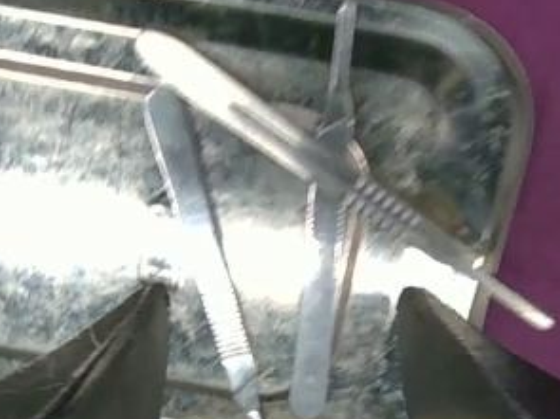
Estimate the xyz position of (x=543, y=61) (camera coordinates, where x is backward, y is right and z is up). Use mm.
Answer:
(-196, 70, 39)

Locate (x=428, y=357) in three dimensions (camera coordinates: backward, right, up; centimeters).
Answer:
(-12.2, 2.4, -2.4)

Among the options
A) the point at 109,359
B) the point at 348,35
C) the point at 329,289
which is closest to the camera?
the point at 109,359

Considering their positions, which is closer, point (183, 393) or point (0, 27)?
point (0, 27)

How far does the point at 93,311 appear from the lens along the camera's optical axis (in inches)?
9.02

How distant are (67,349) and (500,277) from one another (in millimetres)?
142

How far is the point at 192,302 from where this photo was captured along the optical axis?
0.738ft

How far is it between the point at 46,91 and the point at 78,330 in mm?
74

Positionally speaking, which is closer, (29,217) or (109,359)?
(109,359)

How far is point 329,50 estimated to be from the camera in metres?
0.200

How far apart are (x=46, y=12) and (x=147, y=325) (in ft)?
0.363

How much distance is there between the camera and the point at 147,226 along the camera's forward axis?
0.219m

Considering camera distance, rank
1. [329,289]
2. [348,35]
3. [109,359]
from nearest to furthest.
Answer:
[109,359] → [348,35] → [329,289]

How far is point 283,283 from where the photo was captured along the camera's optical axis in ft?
0.724

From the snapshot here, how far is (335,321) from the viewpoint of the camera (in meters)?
0.223

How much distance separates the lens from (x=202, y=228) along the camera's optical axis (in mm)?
218

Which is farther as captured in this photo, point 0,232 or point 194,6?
point 0,232

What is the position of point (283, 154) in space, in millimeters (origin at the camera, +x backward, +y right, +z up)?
(-209, 1, 15)

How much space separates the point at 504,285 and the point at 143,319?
124mm

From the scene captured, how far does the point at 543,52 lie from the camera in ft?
0.642

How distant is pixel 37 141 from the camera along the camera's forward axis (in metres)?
0.215

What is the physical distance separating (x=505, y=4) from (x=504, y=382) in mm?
128
